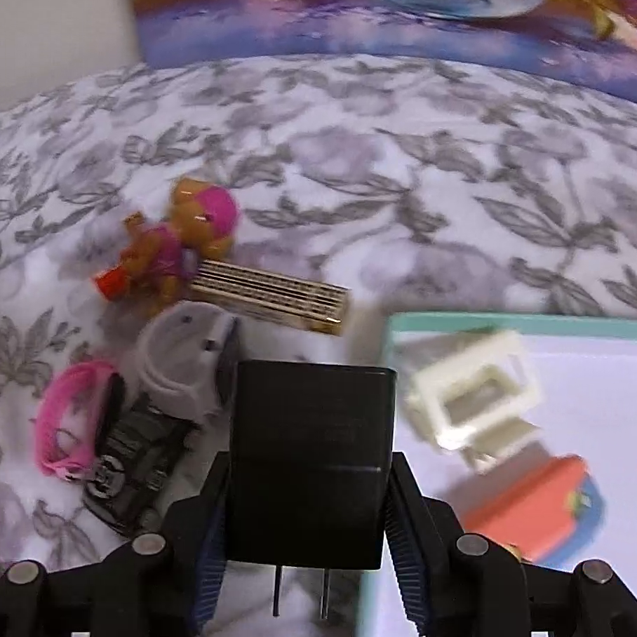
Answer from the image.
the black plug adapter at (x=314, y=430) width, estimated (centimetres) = 3.8
